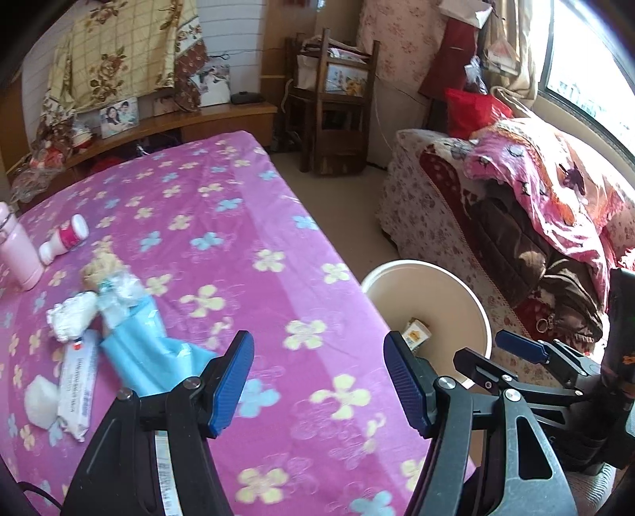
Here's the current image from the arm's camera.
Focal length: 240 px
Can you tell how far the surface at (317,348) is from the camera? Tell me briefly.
22.6 centimetres.

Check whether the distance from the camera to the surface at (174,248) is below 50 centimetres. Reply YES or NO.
YES

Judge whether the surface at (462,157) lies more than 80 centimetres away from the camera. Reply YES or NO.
NO

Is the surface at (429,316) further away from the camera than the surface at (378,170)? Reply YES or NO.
NO

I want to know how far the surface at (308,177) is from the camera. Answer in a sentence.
It's 136.2 centimetres away.

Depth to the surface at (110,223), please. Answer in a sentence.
It's 31.2 centimetres away.

